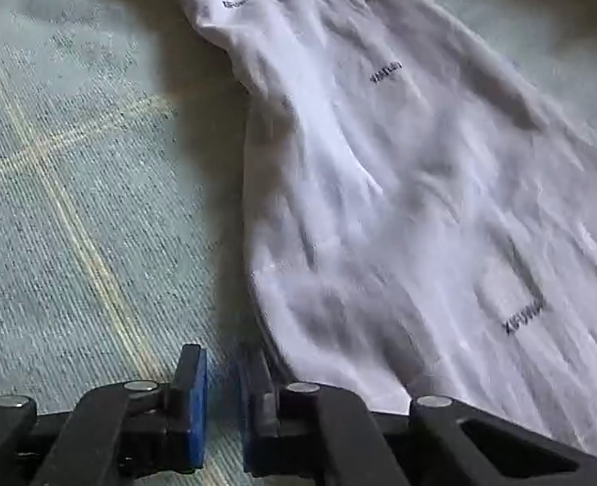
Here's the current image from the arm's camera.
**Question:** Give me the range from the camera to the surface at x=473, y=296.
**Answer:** 186 mm

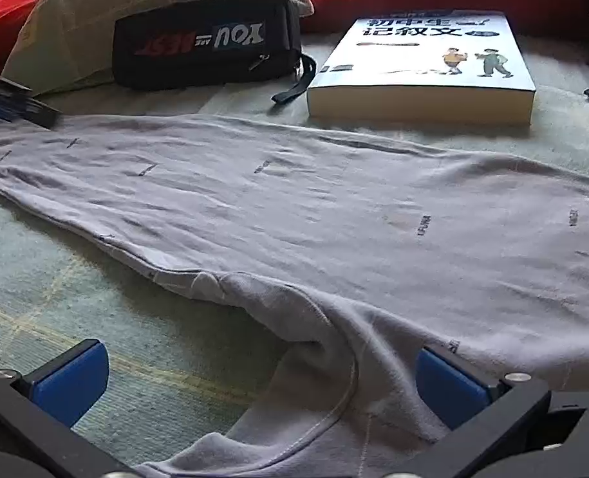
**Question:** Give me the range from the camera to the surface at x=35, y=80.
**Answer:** 537 mm

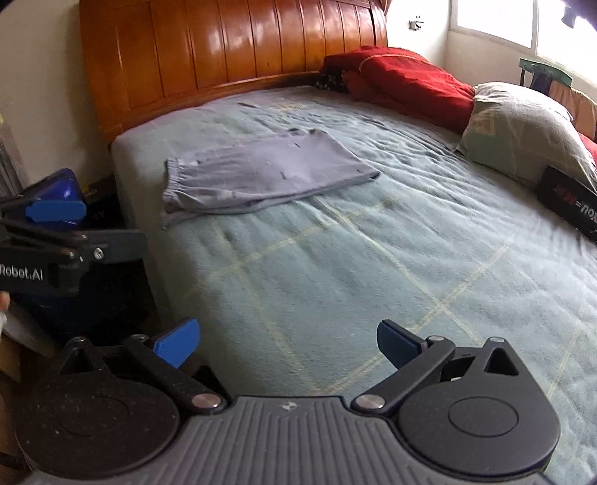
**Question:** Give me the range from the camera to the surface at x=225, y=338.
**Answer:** 237 mm

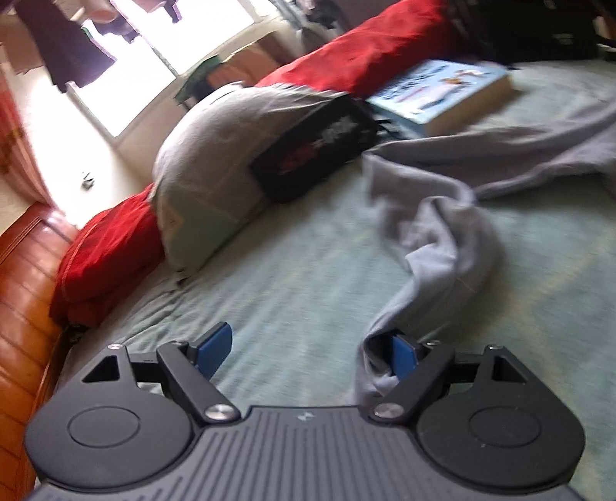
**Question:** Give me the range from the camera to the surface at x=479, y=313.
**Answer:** 156 mm

